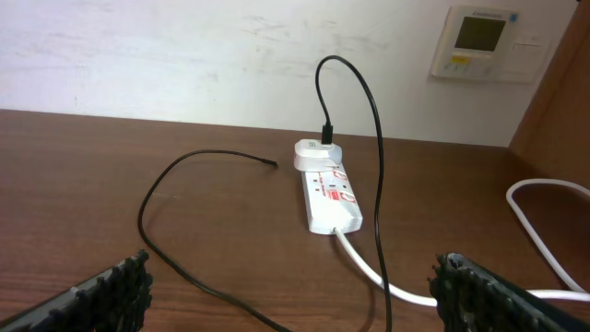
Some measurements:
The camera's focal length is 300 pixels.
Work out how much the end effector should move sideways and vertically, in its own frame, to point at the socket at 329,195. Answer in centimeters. 4.6 centimeters right, then 12.5 centimeters down
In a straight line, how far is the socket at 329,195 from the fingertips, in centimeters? 29.6 centimeters
